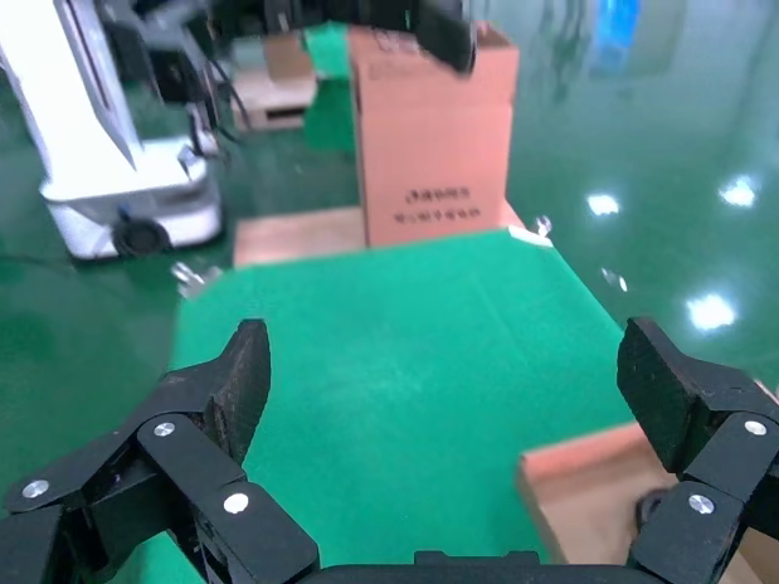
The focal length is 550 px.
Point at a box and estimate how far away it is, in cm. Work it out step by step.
Pixel: (433, 116)
Edge pixels: (357, 138), (511, 128)
Size in pixels = sqrt((511 - 357)^2 + (138 - 128)^2) = 154 px
Physical size: about 41.6 cm
Depth = focal length * physical size / size in pixels = 550 * 41.6 / 154 = 148.6 cm
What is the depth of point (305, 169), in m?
2.627
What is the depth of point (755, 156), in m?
2.563
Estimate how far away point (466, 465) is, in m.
0.580
